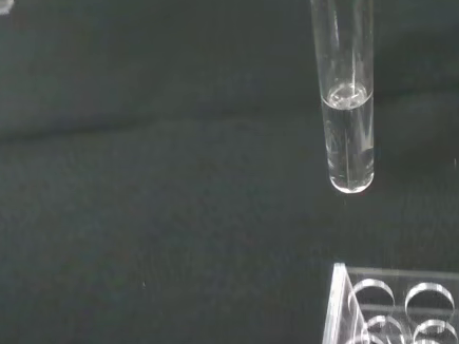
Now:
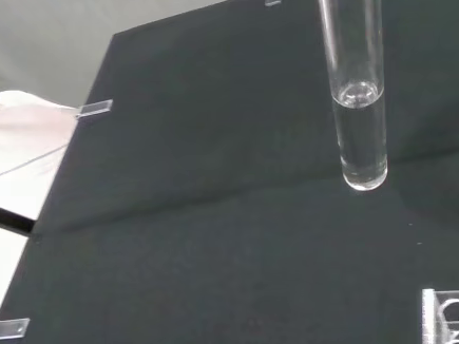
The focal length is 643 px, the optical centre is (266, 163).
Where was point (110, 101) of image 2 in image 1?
[11, 0]
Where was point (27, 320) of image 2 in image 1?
out of view
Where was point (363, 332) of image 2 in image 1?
[260, 310]
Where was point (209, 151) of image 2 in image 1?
[116, 71]
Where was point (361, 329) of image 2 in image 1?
[258, 306]
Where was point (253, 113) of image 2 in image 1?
[175, 31]
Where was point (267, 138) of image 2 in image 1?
[186, 62]
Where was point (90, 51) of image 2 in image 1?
out of view
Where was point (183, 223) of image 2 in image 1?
[70, 154]
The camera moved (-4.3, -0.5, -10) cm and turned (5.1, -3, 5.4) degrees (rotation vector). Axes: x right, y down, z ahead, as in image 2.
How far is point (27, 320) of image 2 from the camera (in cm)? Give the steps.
Same point in image 1: out of view, so can't triangulate
Depth: about 58.1 cm
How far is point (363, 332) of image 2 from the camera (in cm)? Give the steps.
Same point in image 1: (260, 310)
Lens distortion: small
With the camera's turn undone = (260, 310) rotated by (-5.1, 3, -5.4) degrees = (311, 370)
Shift in x = 311 - 363 = -52 px
Pixels from centre = 311 - 266 = 45 px
Depth = (focal length * move right - pixels from centre * move ahead) / shift = (643 * (-4.3) - 45 * (-10)) / (-52) = (-2764.9 - (-450)) / (-52) = -2314.9 / (-52) = 44.5 cm
